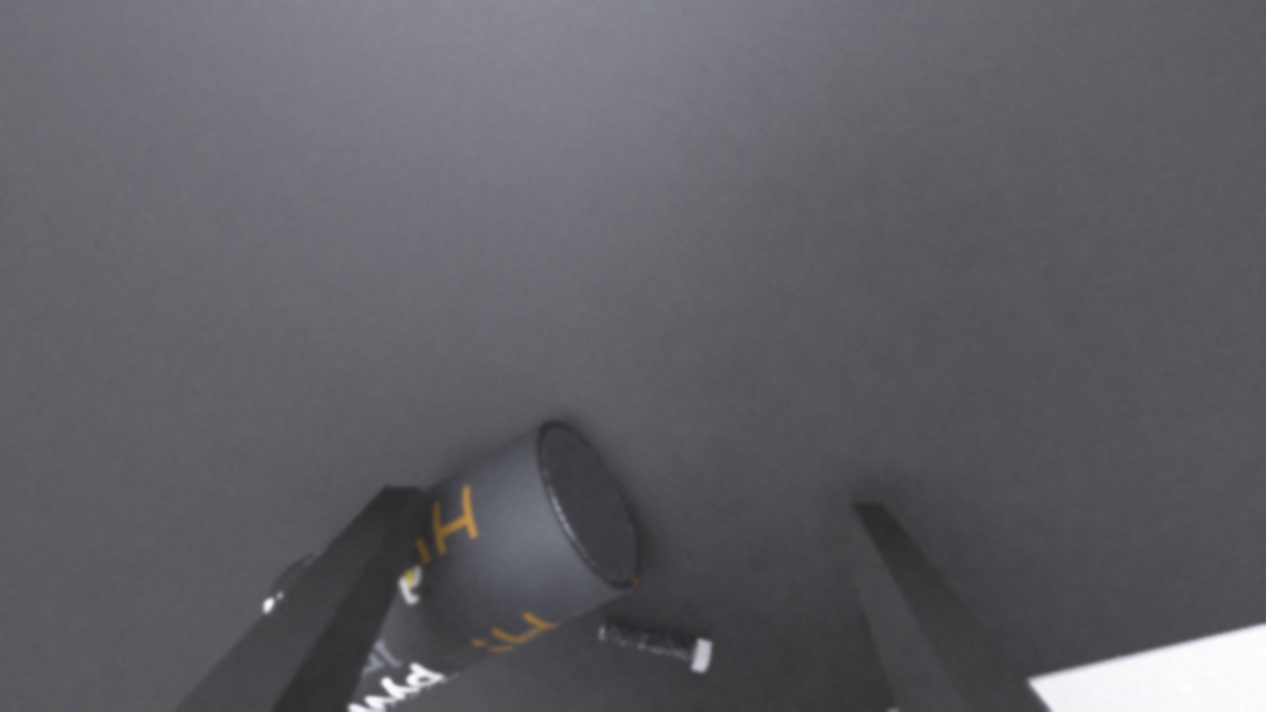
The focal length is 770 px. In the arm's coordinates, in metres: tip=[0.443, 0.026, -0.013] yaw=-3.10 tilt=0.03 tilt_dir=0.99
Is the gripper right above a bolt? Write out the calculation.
Bolt: at (661, 643)
Where the gripper would land: (637, 441)
Error right in the image: about 0.007 m
Error up in the image: about -0.045 m
Image right, in the arm's axes = (cos(yaw), sin(yaw)) = (cos(-3.10), sin(-3.10)) = (-0.999, -0.042)
Image up, in the arm's axes = (-sin(yaw), cos(yaw)) = (0.042, -0.999)
Move = error right * image right + error up * image up = 0.007 * (-0.999, -0.042) + (-0.045) * (0.042, -0.999) = (-0.009, 0.045) m
Target = tip + move = (0.443, 0.026) + (-0.009, 0.045) = (0.434, 0.071) m
Distance to move = sqrt((-0.009)^2 + 0.045^2) = 0.046 m
Lined up (within 0.02 m)? 0.046 >= 0.02, so no
